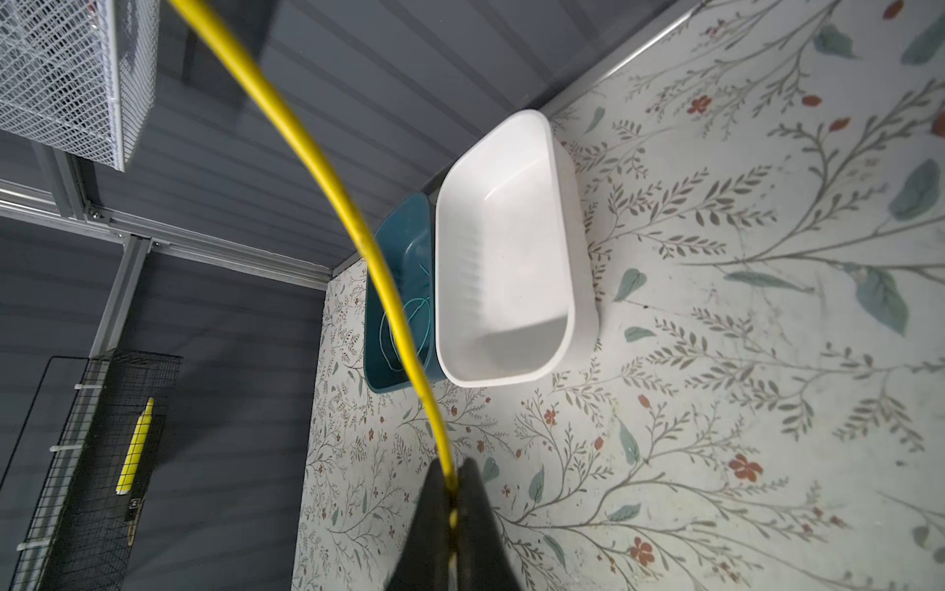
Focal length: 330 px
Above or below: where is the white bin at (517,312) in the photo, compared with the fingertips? Above
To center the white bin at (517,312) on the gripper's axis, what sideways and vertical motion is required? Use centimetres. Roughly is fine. Right: 7 cm, down: 10 cm
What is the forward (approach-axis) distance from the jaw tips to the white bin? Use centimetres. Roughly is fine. Approx. 25 cm
